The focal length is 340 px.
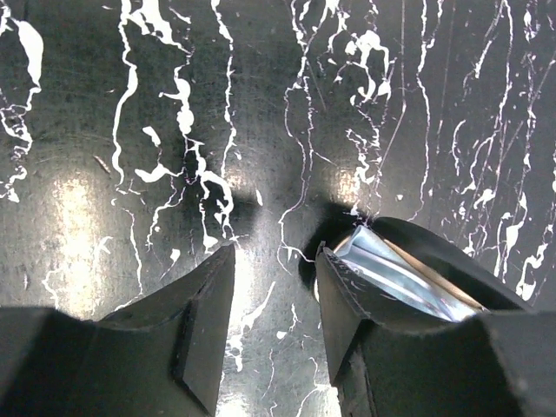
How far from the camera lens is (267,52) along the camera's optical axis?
0.631 feet

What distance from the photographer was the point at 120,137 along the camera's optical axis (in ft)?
0.580

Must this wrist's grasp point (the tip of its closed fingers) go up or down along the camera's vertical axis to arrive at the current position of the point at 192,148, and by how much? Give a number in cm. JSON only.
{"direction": "up", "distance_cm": 5.5}

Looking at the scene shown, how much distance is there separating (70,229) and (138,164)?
0.161 ft

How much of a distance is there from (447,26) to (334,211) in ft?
0.483

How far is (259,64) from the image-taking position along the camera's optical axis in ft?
0.631

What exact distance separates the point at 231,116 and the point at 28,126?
100 mm

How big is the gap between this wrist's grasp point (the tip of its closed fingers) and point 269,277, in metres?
0.073

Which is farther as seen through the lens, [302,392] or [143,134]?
[302,392]

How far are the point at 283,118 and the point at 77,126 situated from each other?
110 mm

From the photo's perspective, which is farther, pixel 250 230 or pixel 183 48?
pixel 250 230

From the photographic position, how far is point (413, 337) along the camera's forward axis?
4.6 cm

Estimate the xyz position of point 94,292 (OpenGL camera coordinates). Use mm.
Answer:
(-103, -45, -186)

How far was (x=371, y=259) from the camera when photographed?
0.203 m

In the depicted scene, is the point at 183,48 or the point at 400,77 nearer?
the point at 183,48

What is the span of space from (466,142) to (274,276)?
0.173 m

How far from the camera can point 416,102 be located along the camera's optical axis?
22.9cm

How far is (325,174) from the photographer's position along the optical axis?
218 millimetres

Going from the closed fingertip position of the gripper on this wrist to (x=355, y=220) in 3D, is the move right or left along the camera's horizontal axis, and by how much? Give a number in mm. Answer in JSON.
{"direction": "right", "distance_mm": 54}

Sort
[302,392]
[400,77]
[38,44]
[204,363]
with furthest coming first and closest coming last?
[302,392] → [400,77] → [38,44] → [204,363]

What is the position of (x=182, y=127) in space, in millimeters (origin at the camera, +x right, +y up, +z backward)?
(-53, 46, -185)

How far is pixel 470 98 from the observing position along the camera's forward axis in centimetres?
24.3

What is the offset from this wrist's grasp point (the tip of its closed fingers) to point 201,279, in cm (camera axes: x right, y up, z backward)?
(-2.2, -0.1, 4.7)

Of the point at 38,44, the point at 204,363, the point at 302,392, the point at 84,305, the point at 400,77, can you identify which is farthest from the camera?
the point at 302,392

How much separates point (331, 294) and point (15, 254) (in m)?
0.163

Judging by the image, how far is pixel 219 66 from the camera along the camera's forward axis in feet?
0.609

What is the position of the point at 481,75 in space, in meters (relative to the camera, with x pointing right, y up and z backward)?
(0.146, 0.099, -0.242)
